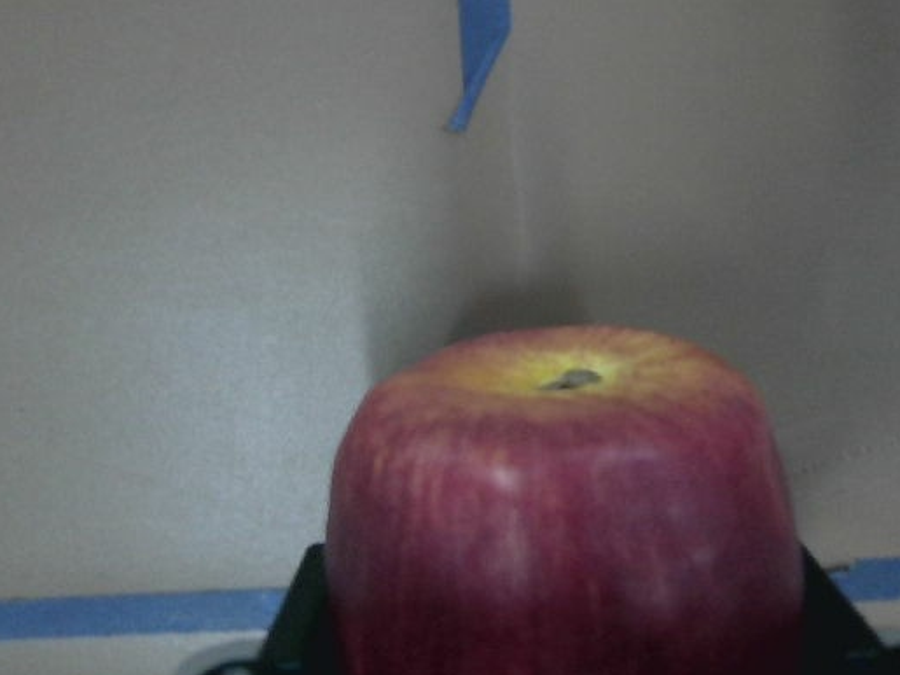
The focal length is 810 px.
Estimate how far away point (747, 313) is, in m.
0.165
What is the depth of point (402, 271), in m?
0.166
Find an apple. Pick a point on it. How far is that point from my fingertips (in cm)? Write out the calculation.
Where the fingertips would meet: at (549, 570), depth ≈ 16.0 cm
Apple: at (561, 514), depth ≈ 12.3 cm
Ahead = object depth − fingertip depth = 12.3 − 16.0 = -3.7 cm
Right of the fingertips ≈ -0.1 cm
Down from the fingertips ≈ -2.2 cm
Total distance = √(ahead² + right² + down²) = √((-3.7)² + (-0.1)² + (-2.2)²) = 4.3 cm
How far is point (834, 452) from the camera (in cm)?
16.8
